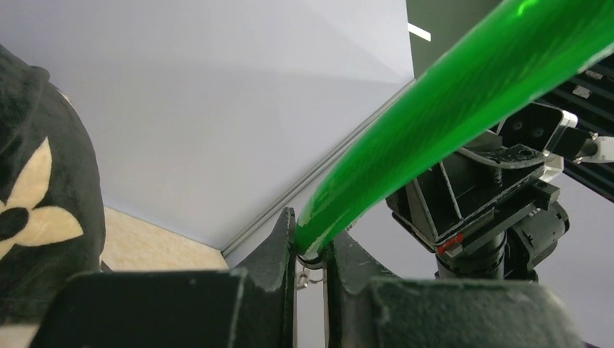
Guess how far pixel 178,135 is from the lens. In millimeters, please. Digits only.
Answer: 728
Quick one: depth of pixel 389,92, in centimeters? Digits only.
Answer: 111.1
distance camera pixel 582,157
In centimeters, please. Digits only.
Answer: 24.1
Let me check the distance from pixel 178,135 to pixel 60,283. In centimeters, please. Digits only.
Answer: 41.4
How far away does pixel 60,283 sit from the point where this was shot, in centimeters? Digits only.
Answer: 38.1
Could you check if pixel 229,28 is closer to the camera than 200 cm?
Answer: yes
